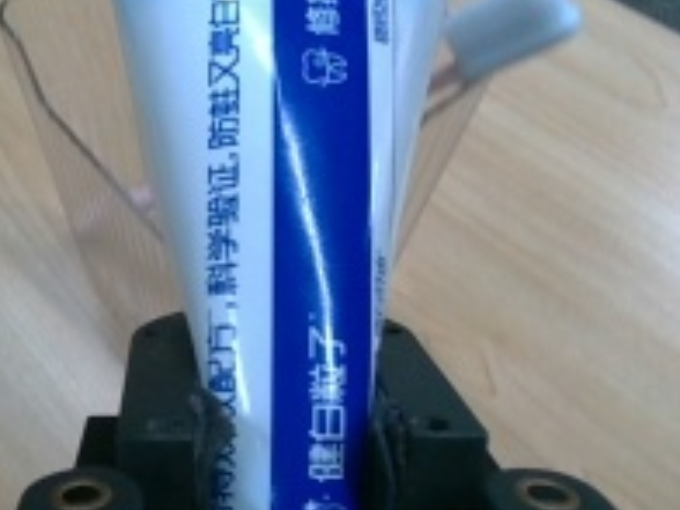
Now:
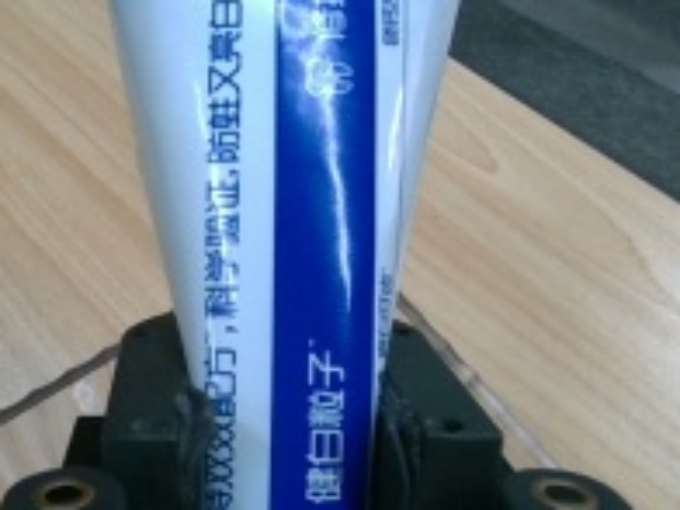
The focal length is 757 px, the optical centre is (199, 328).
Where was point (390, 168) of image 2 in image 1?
moved
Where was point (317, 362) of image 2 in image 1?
moved
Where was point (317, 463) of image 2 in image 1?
moved
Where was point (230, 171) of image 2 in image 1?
moved
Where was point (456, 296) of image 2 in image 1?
hidden
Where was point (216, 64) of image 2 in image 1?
moved
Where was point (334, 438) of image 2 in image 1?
moved
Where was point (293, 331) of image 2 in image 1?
moved
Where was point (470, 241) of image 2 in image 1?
out of view
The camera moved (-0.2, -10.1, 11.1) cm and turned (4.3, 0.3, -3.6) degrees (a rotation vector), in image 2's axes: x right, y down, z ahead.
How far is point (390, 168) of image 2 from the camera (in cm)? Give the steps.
Match in image 1: it moved, so can't triangulate
Depth ~ 7.9 cm
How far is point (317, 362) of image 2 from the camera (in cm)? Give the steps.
Match in image 1: it moved, so can't triangulate
Depth ~ 8.0 cm
